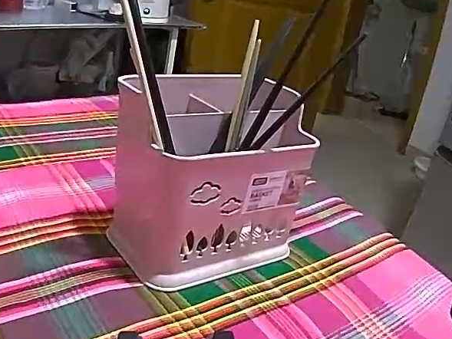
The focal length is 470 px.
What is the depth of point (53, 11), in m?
1.452
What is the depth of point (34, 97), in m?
1.595
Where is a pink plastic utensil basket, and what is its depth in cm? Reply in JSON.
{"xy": [196, 215], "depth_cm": 33.9}
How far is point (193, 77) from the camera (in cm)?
38.9
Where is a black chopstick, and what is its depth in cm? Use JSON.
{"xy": [162, 117], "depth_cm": 31.5}
